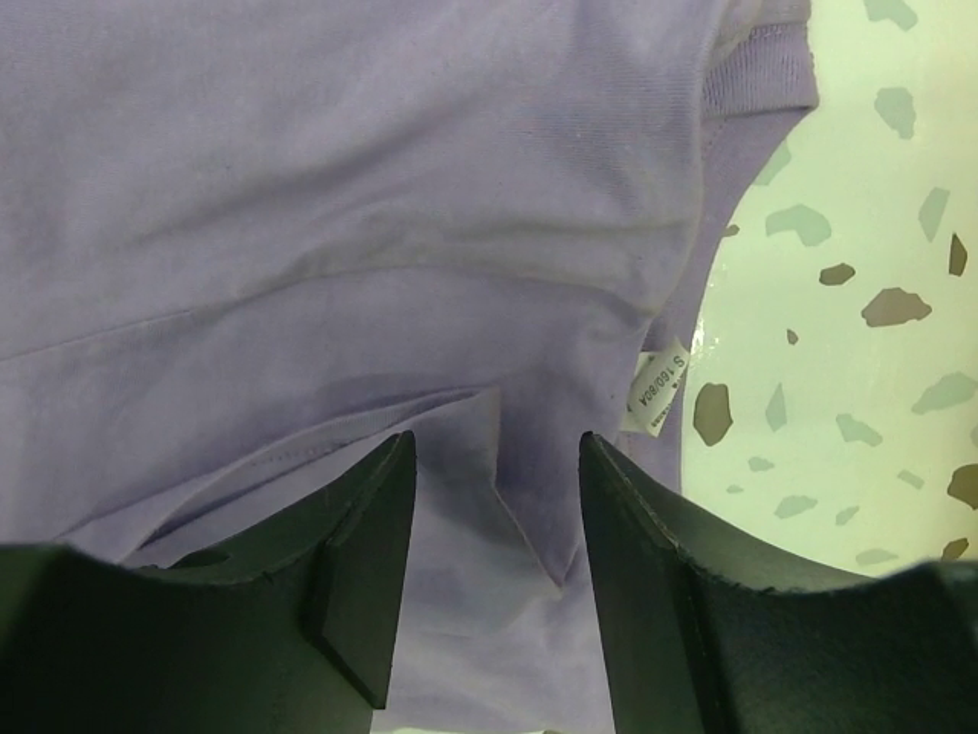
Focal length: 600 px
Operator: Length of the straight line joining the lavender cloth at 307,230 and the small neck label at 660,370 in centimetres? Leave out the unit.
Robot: 9.9
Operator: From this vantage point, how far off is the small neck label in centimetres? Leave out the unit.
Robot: 16.3
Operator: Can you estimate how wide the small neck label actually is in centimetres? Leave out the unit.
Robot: 1.2
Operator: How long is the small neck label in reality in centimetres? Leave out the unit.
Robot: 2.4
